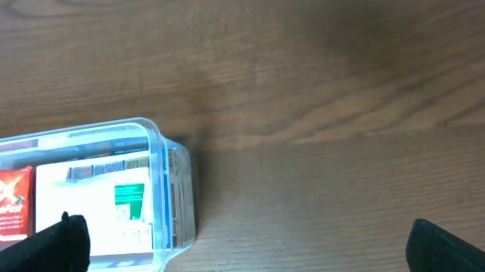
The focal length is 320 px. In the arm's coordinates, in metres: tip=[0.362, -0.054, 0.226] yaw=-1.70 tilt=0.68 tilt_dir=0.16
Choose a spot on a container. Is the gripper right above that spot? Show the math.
Container: at (125, 137)
Where the gripper would land: (302, 210)
Error right in the picture: about -0.157 m
Error up in the picture: about 0.067 m
Picture right, in the arm's axes = (cos(yaw), sin(yaw)) = (cos(-1.70), sin(-1.70)) = (-0.129, -0.992)
Picture up, in the arm's axes = (-sin(yaw), cos(yaw)) = (0.992, -0.129)
Move = error right * picture right + error up * picture up = -0.157 * (-0.129, -0.992) + 0.067 * (0.992, -0.129) = (0.087, 0.147) m
Goal = tip + move = (0.362, -0.054) + (0.087, 0.147) = (0.449, 0.093) m
Length of the move = sqrt(0.087^2 + 0.147^2) = 0.171 m
Lined up (within 0.02 m)? 0.171 >= 0.02, so no
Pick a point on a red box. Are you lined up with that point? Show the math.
Red box: at (6, 201)
Where the gripper would land: (302, 210)
Error right in the picture: about -0.298 m
Error up in the picture: about 0.008 m
Picture right, in the arm's axes = (cos(yaw), sin(yaw)) = (cos(-1.70), sin(-1.70)) = (-0.129, -0.992)
Picture up, in the arm's axes = (-sin(yaw), cos(yaw)) = (0.992, -0.129)
Move = error right * picture right + error up * picture up = -0.298 * (-0.129, -0.992) + 0.008 * (0.992, -0.129) = (0.046, 0.295) m
Goal = tip + move = (0.362, -0.054) + (0.046, 0.295) = (0.408, 0.241) m
Length of the move = sqrt(0.046^2 + 0.295^2) = 0.299 m
Lined up (within 0.02 m)? 0.299 >= 0.02, so no
